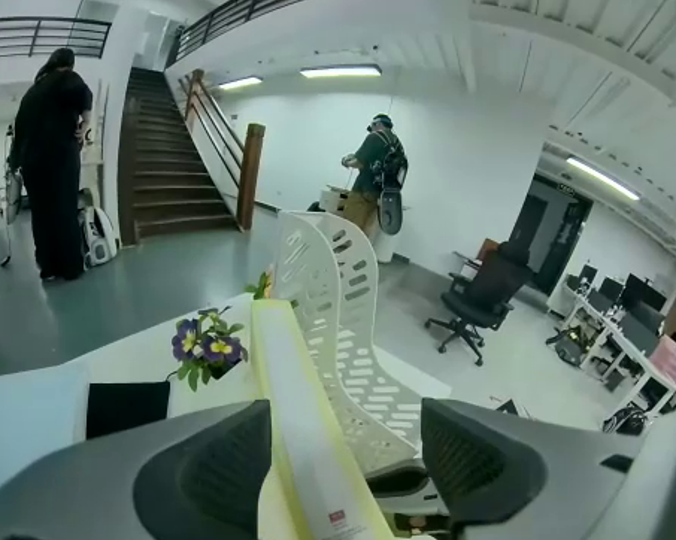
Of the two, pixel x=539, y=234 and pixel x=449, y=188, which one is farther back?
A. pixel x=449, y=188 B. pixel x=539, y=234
B.
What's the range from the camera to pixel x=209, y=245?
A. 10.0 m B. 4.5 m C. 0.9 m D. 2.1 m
D.
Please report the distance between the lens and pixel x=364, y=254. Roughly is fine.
0.3 m
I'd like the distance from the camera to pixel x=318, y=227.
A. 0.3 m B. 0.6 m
A.
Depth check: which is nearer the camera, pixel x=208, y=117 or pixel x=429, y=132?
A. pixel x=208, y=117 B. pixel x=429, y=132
B.
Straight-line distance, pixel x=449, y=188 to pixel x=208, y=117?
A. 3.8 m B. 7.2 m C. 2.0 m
A.
